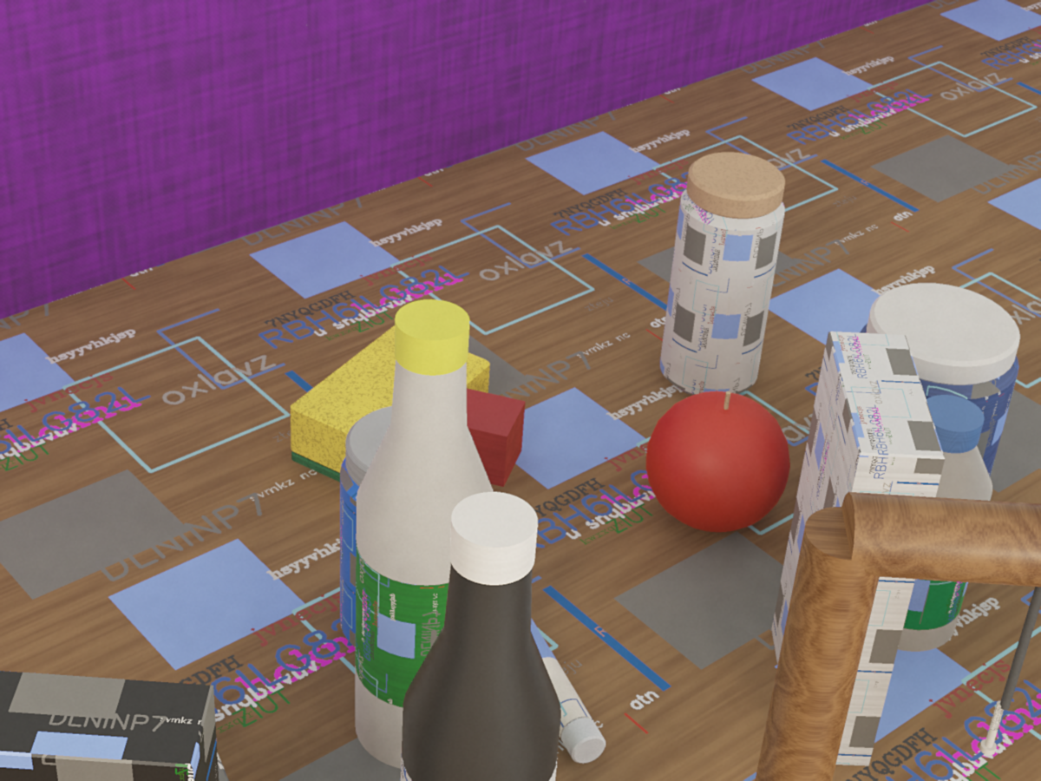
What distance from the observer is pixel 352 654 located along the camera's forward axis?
2.917 feet

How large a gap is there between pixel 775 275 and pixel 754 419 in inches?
10.88

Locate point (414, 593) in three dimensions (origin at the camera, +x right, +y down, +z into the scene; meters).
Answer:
(-0.046, 0.087, 0.766)

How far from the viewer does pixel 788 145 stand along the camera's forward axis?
136.4 cm

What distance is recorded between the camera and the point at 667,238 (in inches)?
48.80

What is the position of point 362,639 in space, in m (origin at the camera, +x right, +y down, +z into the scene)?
(-0.071, 0.112, 0.802)

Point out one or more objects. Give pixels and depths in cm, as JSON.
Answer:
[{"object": "jar", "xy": [723, 273], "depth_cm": 102.7}, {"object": "cube", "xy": [495, 432], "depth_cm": 98.6}]

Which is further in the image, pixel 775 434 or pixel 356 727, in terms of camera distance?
pixel 775 434

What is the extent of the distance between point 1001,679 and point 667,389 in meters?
0.285

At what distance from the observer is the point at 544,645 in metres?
0.879

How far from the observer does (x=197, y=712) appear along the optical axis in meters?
0.604

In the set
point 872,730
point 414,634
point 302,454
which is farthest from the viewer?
point 302,454

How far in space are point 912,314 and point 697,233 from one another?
146 millimetres

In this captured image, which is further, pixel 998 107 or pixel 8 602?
pixel 998 107

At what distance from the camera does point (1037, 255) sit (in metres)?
1.250

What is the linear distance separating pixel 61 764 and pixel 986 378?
0.519m

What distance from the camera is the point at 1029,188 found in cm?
133.0

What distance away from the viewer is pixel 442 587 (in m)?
0.766
